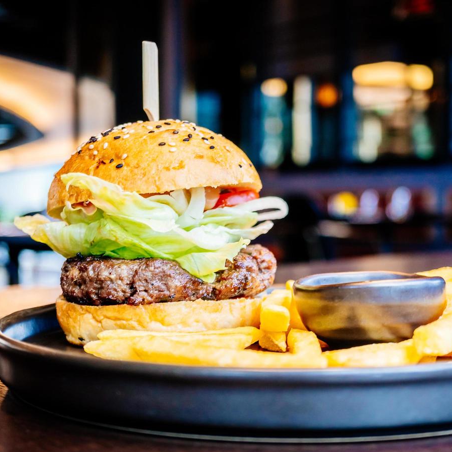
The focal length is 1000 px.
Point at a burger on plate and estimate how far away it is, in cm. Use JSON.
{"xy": [157, 233], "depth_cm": 51.3}
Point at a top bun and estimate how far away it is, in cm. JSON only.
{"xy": [156, 161], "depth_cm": 51.1}
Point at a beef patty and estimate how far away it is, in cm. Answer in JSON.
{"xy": [163, 280], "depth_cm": 51.5}
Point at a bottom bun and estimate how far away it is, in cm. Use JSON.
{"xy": [155, 317], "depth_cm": 50.3}
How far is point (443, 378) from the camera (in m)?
0.36
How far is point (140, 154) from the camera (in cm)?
51.4
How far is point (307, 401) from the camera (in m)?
0.35
